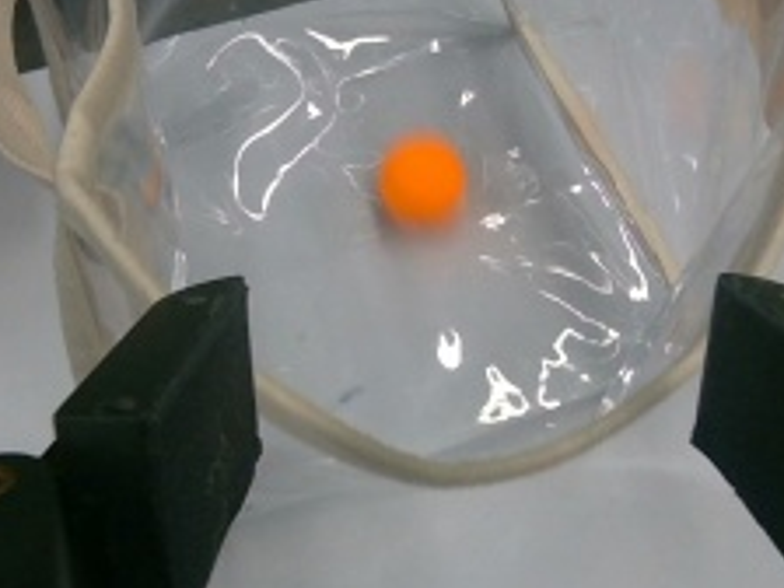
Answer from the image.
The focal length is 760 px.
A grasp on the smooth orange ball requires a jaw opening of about 4 centimetres.
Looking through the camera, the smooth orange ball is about 35 centimetres away.
